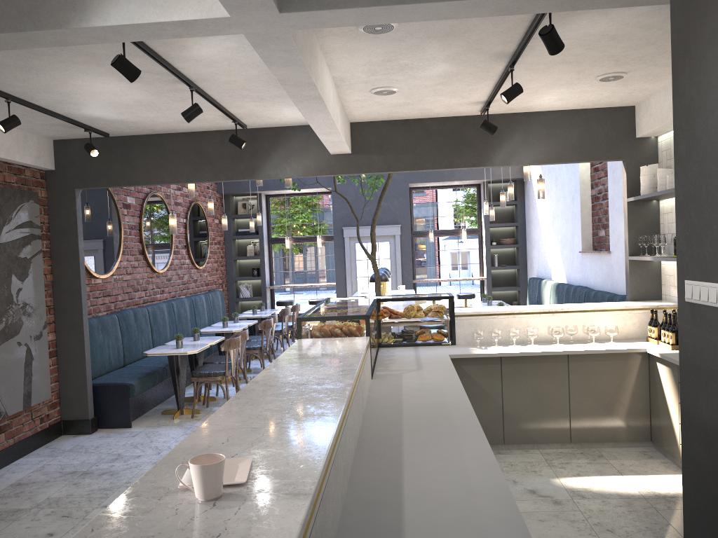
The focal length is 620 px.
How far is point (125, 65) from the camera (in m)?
3.308
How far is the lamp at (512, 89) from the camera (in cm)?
429.0
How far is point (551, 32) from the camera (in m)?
3.154
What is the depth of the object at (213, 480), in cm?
164.4
